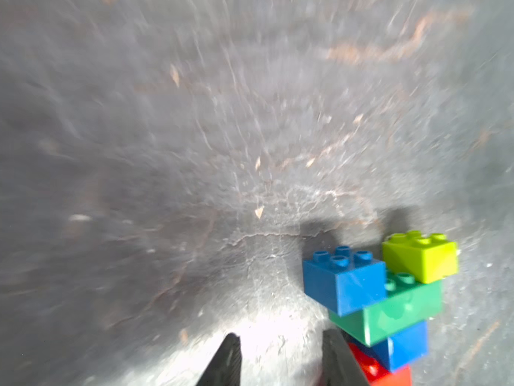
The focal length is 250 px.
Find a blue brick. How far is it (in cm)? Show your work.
Pixel: (402, 348)
Edge pixels: (389, 336), (397, 369)
Span in pixels = √((397 − 389)² + (369 − 336)²) = 34 px
True span ≈ 1.9 cm
Distance from the camera = focal length × true span ÷ span in pixels = 250 × 1.9 ÷ 34 = 14.0 cm
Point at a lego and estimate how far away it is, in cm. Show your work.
Pixel: (345, 278)
Edge pixels: (304, 289), (386, 271)
Span in pixels = √((386 − 304)² + (289 − 271)²) = 84 px
True span ≈ 4.5 cm
Distance from the camera = focal length × true span ÷ span in pixels = 250 × 4.5 ÷ 84 = 13.4 cm
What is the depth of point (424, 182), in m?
0.198
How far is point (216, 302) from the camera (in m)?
0.127
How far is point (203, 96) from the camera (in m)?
0.124
